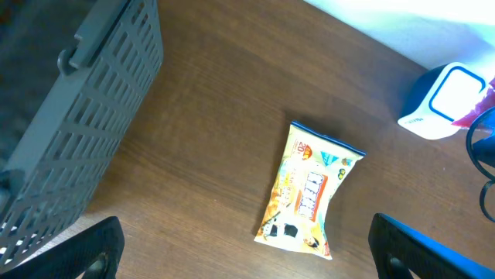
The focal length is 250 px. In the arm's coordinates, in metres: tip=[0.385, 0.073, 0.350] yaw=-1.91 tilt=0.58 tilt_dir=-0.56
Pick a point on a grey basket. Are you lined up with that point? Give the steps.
Grey basket: at (59, 149)
Going straight down, the gripper lands at: (219, 180)
Error right in the image ≈ -0.154 m
Error up in the image ≈ 0.038 m
Image right, in the arm's axes = (cos(yaw), sin(yaw)) = (cos(-1.91), sin(-1.91)) = (-0.333, -0.943)
Image up, in the arm's axes = (-sin(yaw), cos(yaw)) = (0.943, -0.333)
Move = error right × image right + error up × image up = -0.154 × (-0.333, -0.943) + 0.038 × (0.943, -0.333) = (0.087, 0.133) m
Target = tip + move = (0.385, 0.073) + (0.087, 0.133) = (0.472, 0.206) m
Distance to move = √(0.087² + 0.133²) = 0.159 m
Lined up (within 0.02 m)? 0.159 ≥ 0.02, so no
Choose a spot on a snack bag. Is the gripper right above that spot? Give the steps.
Snack bag: at (320, 159)
Going straight down, the gripper lands at: (219, 180)
Error right in the image ≈ 0.171 m
Error up in the image ≈ 0.039 m
Image right, in the arm's axes = (cos(yaw), sin(yaw)) = (cos(-1.91), sin(-1.91)) = (-0.333, -0.943)
Image up, in the arm's axes = (-sin(yaw), cos(yaw)) = (0.943, -0.333)
Move = error right × image right + error up × image up = 0.171 × (-0.333, -0.943) + 0.039 × (0.943, -0.333) = (-0.020, -0.174) m
Target = tip + move = (0.385, 0.073) + (-0.020, -0.174) = (0.365, -0.101) m
Distance to move = √((-0.020)² + (-0.174)²) = 0.175 m
Lined up (within 0.02 m)? 0.175 ≥ 0.02, so no
